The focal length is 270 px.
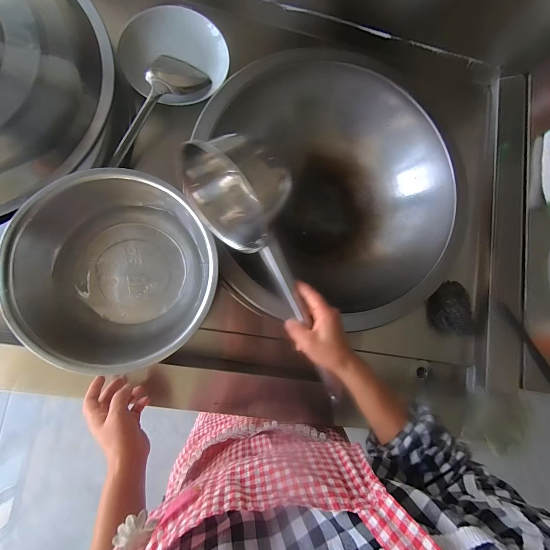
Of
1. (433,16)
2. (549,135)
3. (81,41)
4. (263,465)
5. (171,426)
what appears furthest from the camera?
(171,426)

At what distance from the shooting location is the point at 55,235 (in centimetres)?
45.1

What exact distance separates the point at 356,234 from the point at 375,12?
0.613 m

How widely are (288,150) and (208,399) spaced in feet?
1.908

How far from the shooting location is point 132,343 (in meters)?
0.475

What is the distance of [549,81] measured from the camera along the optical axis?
2.134 ft

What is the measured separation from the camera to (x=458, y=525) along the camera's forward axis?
186mm

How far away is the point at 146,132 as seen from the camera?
589 mm

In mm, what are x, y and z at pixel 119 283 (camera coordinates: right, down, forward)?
(-290, 16, 499)

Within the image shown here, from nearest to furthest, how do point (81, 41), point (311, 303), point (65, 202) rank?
point (311, 303) < point (65, 202) < point (81, 41)

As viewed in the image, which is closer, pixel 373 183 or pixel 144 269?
pixel 144 269

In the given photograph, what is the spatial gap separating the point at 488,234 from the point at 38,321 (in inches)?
35.76

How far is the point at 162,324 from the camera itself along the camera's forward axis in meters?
0.491

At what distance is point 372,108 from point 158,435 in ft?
4.360

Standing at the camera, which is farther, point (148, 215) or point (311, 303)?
point (148, 215)

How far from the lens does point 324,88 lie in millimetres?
506

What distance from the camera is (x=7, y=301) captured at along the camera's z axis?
0.409 meters

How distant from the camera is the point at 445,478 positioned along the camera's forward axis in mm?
296

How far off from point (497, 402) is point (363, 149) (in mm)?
620

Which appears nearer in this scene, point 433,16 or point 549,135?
point 549,135

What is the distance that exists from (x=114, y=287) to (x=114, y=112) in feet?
1.084

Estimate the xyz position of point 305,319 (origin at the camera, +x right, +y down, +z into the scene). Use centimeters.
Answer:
(4.2, 6.2, 37.1)

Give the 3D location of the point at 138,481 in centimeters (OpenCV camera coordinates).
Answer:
(-17.3, 26.1, 34.0)
